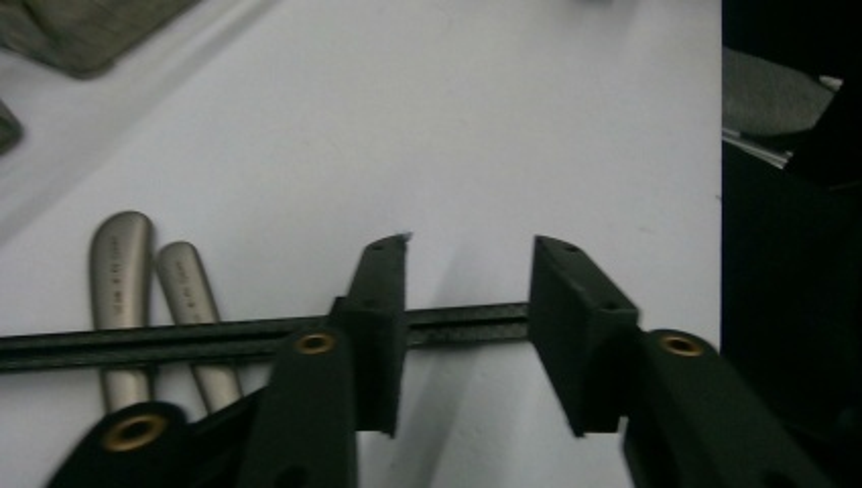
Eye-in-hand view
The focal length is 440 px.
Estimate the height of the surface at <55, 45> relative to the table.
18 mm
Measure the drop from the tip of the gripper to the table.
40 mm
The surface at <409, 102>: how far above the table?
0 mm
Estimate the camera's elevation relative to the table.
138 mm
